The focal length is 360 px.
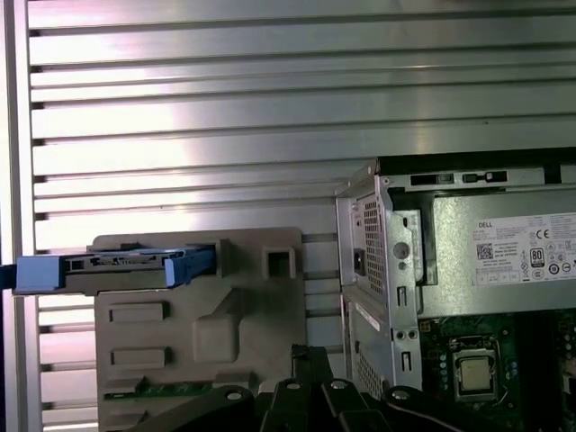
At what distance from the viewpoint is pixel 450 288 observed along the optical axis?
222 mm

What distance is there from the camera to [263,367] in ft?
1.207

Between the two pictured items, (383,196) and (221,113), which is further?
(221,113)

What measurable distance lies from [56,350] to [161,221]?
17.4 centimetres

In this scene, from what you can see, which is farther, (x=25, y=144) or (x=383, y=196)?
(x=25, y=144)

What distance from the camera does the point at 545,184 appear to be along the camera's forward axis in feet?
0.721

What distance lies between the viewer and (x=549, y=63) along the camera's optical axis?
15.56 inches

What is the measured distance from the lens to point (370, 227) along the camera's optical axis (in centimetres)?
29.8

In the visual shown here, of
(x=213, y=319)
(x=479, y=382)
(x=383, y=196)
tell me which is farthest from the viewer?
(x=479, y=382)

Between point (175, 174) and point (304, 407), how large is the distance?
1.074 feet

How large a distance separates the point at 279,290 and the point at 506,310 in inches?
8.28

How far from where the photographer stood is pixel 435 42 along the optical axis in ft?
1.286

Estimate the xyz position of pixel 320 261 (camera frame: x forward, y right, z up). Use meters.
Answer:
(0.380, 0.035, -0.044)

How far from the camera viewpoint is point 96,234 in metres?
0.376

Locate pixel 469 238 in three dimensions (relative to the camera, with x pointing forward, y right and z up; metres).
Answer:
(0.224, 0.114, -0.011)

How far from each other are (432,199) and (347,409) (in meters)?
0.157

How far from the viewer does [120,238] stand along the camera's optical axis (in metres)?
0.372

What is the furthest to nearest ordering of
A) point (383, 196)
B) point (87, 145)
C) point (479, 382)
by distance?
point (87, 145), point (479, 382), point (383, 196)

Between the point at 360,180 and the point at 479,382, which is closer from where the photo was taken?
the point at 360,180

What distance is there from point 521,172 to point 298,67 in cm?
25.6

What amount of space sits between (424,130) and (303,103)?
13.5 cm

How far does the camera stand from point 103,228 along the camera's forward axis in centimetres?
37.6

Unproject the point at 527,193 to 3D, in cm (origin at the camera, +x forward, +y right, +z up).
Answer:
(22.6, 15.3, 1.7)
